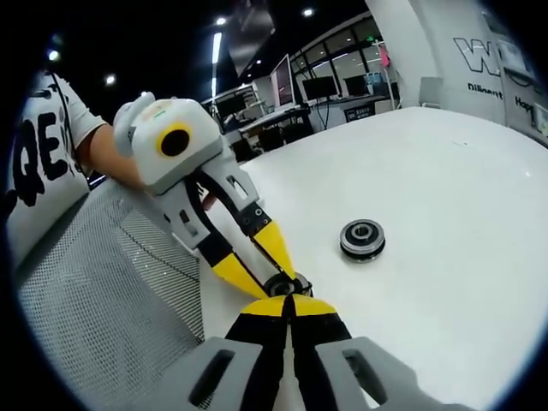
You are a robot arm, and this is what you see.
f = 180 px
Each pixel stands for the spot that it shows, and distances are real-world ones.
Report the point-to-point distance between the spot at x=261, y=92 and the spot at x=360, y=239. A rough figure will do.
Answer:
544 centimetres
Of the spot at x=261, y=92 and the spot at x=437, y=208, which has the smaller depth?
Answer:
the spot at x=437, y=208
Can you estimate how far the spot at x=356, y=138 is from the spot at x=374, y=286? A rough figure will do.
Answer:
43 centimetres
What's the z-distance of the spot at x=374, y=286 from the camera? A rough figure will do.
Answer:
12 centimetres
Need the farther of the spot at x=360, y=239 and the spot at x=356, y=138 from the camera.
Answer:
the spot at x=356, y=138
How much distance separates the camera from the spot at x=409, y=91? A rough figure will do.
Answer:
150 centimetres
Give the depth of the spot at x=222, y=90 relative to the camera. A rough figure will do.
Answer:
418 centimetres
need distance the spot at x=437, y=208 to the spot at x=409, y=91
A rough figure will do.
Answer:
249 centimetres
